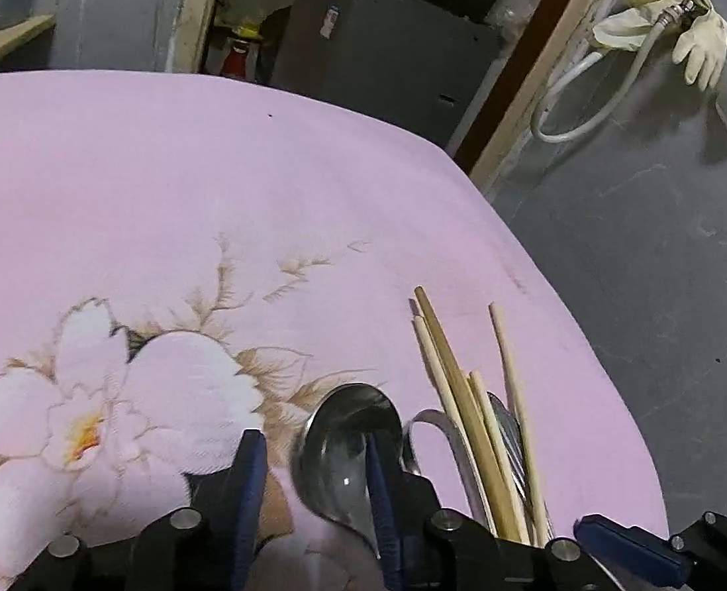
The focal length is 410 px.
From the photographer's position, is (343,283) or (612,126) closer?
(343,283)

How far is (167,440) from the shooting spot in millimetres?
105

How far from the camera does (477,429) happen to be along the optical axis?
15.1 cm

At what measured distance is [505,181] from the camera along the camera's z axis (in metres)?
0.935

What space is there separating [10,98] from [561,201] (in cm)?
99.0

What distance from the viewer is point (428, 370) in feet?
0.559

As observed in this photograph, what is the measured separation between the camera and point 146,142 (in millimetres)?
196

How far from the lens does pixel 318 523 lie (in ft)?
0.362

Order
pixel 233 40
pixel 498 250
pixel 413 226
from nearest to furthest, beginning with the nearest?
pixel 413 226 < pixel 498 250 < pixel 233 40

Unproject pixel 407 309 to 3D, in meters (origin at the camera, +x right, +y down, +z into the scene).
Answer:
(0.021, 0.006, 0.190)

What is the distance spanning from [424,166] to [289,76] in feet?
3.675

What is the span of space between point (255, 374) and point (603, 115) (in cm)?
90.2

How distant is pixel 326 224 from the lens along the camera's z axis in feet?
0.685

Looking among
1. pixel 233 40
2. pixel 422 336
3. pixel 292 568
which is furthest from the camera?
pixel 233 40

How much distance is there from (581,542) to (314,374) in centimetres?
13.9

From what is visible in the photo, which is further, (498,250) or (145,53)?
(145,53)

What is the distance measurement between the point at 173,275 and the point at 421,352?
108 millimetres

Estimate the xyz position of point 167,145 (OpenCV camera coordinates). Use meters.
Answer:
(-0.107, -0.088, 0.201)

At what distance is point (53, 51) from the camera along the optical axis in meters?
0.425

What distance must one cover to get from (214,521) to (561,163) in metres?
1.011

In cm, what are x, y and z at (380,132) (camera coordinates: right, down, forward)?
(1.7, -14.0, 33.1)

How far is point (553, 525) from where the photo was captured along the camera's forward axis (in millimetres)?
137

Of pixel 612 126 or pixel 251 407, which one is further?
pixel 612 126
